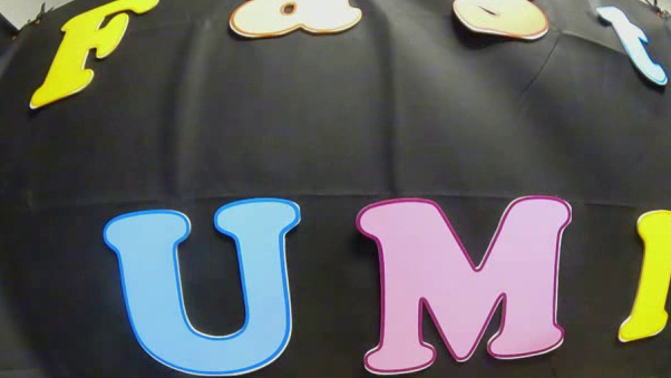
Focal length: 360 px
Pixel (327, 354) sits 46 centimeters from the camera.
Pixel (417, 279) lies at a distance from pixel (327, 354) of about 18 centimeters.
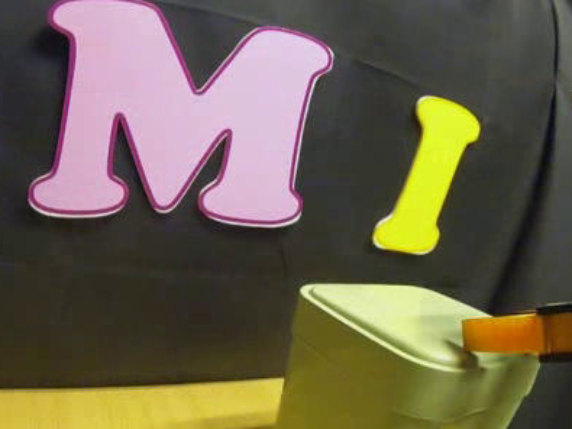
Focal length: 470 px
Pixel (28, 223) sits 45 centimeters from the camera.
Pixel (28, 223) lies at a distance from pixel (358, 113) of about 43 centimeters.
